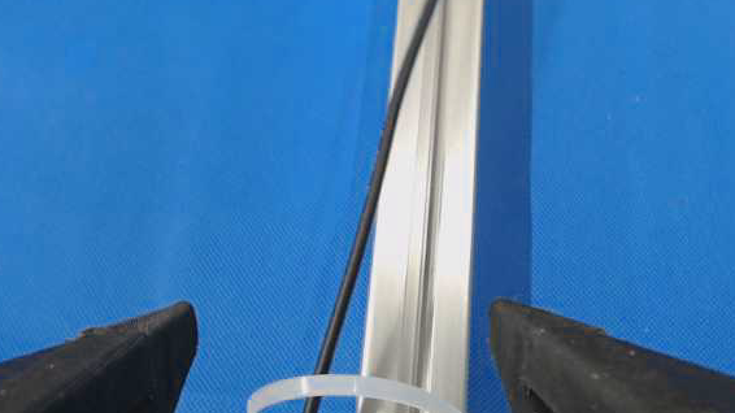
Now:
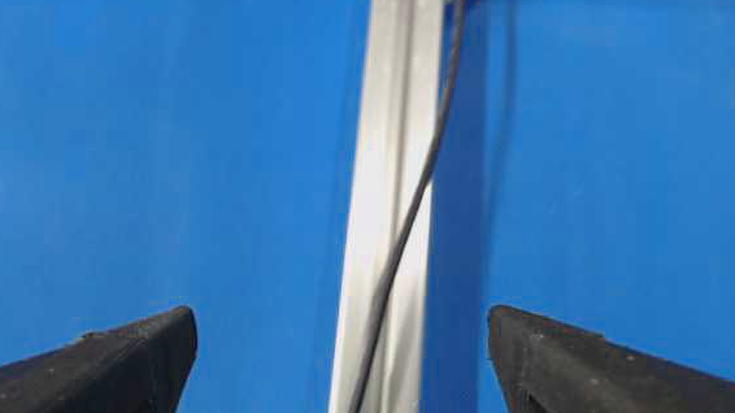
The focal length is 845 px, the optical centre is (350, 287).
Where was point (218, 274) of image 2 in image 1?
[240, 175]
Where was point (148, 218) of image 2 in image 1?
[163, 116]
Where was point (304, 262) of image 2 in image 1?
[336, 164]
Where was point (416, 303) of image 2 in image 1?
[465, 194]
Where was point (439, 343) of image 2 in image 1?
[487, 251]
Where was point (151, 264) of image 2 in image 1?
[165, 163]
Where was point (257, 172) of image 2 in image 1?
[284, 69]
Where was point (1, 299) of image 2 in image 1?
out of view
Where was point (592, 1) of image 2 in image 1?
out of view
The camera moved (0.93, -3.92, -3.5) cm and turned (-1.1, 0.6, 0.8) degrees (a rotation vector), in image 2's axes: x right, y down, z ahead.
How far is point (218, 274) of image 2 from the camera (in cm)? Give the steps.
Same point in image 1: (240, 175)
Lens distortion: small
With the camera's turn undone = (240, 175) rotated by (1.1, -0.6, -0.8) degrees = (229, 160)
Disparity in y = 160 − 274 = -114 px
Pixels from centre = 160 − 287 = -127 px
Depth = (focal length × move down − pixels from centre × move ahead) ÷ disparity = (845 × (-3.92) − (-127) × (-3.5)) ÷ (-114) = (-3312.4 − 444.5) ÷ (-114) = -3756.9 ÷ (-114) = 33.0 cm
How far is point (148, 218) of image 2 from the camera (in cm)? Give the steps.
Same point in image 1: (163, 116)
Lens distortion: small
With the camera's turn undone = (163, 116) rotated by (1.1, -0.6, -0.8) degrees = (150, 101)
Disparity in y = 101 − 218 = -117 px
Pixels from centre = 101 − 287 = -186 px
Depth = (focal length × move down − pixels from centre × move ahead) ÷ disparity = (845 × (-3.92) − (-186) × (-3.5)) ÷ (-117) = (-3312.4 − 651) ÷ (-117) = -3963.4 ÷ (-117) = 33.9 cm
